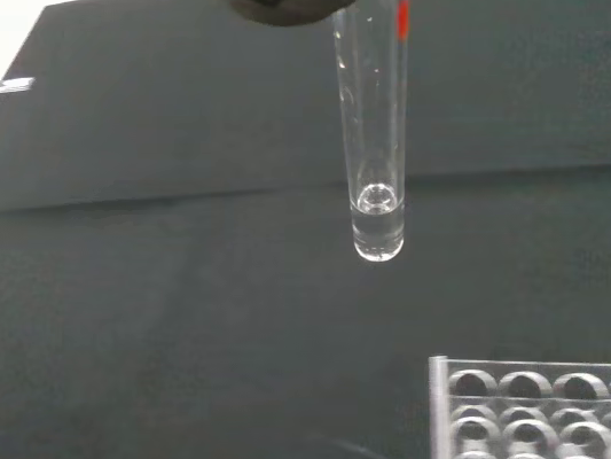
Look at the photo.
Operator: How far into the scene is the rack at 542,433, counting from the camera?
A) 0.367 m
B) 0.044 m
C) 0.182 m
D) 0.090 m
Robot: A) 0.367 m
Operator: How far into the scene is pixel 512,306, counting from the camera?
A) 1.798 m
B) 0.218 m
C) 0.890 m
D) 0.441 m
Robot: D) 0.441 m
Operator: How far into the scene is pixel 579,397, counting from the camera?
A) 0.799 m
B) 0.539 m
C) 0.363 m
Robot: C) 0.363 m
